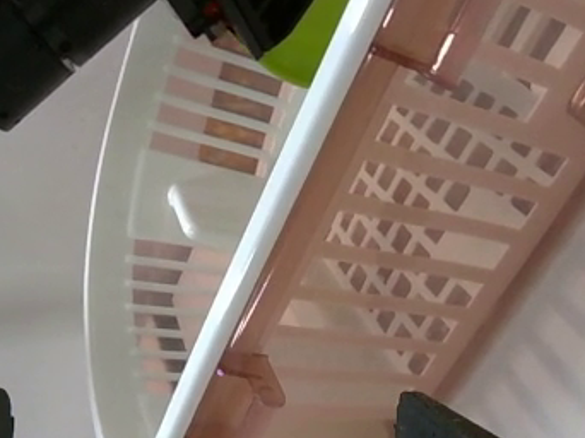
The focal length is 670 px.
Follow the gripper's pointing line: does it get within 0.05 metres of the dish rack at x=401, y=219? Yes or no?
no
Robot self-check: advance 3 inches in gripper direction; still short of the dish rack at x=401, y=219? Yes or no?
yes
